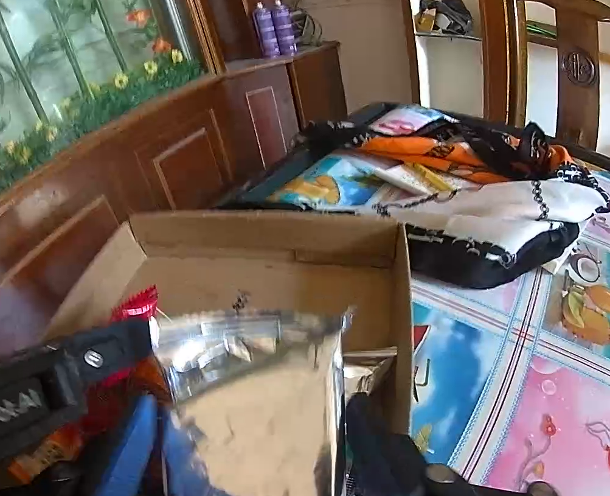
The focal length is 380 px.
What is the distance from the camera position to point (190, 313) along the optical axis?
0.23 m

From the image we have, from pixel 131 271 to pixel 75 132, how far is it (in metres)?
0.79

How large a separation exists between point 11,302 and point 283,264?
2.706ft

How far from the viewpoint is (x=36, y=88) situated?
2.366 feet

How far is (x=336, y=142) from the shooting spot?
0.40 metres

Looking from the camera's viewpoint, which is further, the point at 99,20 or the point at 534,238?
the point at 99,20

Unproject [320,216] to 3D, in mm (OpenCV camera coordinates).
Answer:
(10, -20, 237)

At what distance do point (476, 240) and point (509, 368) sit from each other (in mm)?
85

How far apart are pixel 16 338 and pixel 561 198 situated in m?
1.07

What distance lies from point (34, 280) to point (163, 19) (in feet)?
2.94

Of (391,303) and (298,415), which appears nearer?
(298,415)

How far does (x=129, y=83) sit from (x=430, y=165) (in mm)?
954

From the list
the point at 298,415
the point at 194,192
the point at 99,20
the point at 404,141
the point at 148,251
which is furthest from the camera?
the point at 194,192

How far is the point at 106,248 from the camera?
0.24 m

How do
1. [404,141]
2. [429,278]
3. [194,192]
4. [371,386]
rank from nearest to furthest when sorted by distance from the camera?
[371,386]
[429,278]
[404,141]
[194,192]

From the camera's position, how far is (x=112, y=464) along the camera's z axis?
0.211ft

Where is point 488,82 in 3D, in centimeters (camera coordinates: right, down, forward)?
(65.6, -59.2, 110.8)

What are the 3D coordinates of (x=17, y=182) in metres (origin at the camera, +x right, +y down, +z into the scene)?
(-0.666, -0.184, 0.687)

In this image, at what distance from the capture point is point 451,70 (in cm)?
123.0

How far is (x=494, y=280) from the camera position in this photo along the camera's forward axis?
0.761ft

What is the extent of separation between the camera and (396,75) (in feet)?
4.62

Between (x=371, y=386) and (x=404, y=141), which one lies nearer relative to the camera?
(x=371, y=386)

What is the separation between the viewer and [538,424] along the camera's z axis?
0.15m
